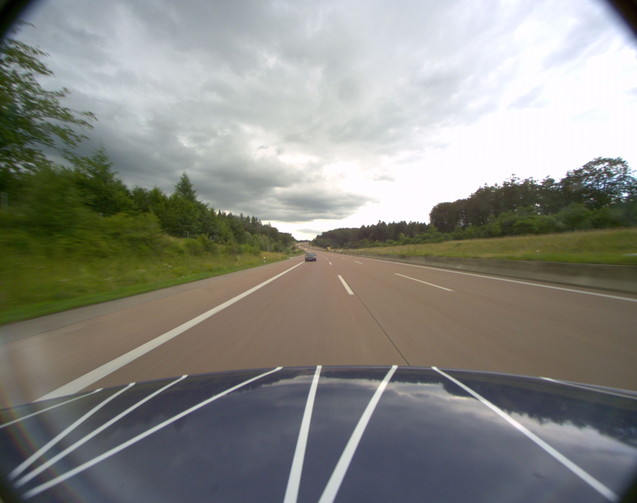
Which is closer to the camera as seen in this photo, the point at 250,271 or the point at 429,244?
the point at 250,271

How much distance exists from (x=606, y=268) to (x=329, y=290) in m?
9.41

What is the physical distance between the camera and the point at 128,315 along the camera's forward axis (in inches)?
251

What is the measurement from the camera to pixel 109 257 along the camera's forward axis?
1278cm

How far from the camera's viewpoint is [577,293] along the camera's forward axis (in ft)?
24.8

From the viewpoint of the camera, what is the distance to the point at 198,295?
9.07 meters

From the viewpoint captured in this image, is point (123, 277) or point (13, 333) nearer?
point (13, 333)

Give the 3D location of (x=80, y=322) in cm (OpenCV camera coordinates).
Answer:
(-623, 178, 584)

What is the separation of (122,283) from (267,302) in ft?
29.3

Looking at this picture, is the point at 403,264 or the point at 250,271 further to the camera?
the point at 403,264

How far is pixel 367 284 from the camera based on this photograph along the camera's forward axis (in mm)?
10580

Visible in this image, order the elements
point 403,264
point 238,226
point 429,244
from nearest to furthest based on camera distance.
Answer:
point 403,264 → point 238,226 → point 429,244

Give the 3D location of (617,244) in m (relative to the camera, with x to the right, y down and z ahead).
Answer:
(34.41, -1.16, 25.86)

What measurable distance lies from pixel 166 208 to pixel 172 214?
185 centimetres

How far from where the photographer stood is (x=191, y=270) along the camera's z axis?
17975 millimetres

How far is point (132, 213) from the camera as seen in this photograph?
27866 mm

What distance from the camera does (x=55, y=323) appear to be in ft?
19.1

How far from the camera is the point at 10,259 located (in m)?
9.16

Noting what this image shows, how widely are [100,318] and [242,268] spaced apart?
1658 centimetres

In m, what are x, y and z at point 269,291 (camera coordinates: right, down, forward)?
(-2.15, 1.60, 9.64)

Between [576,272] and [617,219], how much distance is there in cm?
7091

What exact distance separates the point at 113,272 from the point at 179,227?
23931 millimetres

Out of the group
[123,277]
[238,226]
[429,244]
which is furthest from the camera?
[429,244]
